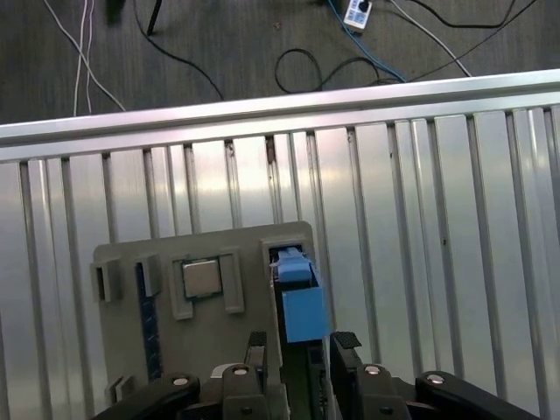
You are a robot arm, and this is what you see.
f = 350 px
Measured horizontally, which side edge of the photo is a longer distance from the blue memory strip: left or right?
1) left
2) right
2

Is the blue memory strip most distant from the right or left edge of the photo?
1) left
2) right
2

